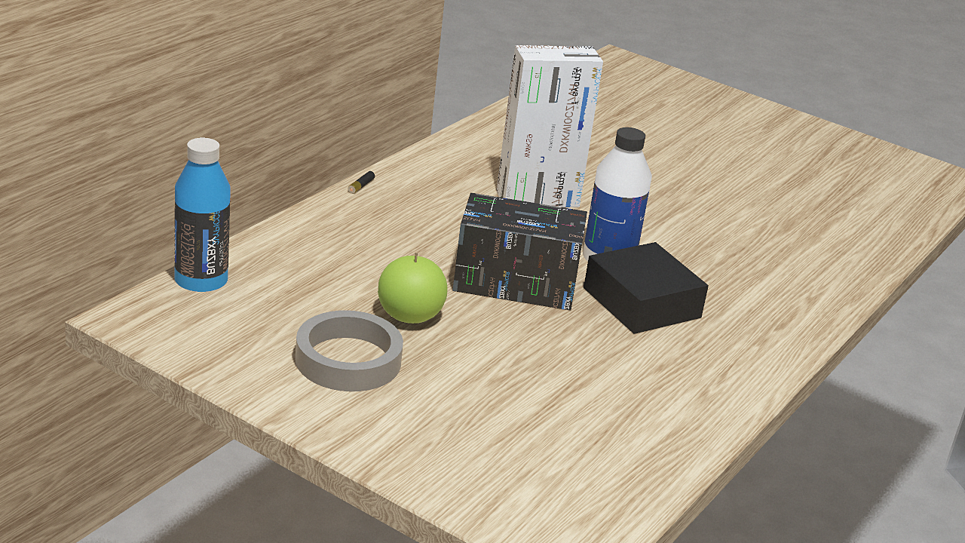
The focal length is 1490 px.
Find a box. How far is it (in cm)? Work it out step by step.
Location: (549, 124)
Edge pixels: (506, 117), (591, 129)
Span in pixels = sqrt((591 - 506)^2 + (129 - 117)^2) = 86 px
Actual span ≈ 9.6 cm
Depth = focal length * actual span / span in pixels = 1490 * 9.6 / 86 = 166.3 cm
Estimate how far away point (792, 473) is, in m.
2.347
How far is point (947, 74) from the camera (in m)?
3.913
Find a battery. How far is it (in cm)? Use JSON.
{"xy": [361, 182], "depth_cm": 167.5}
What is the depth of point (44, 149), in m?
1.706
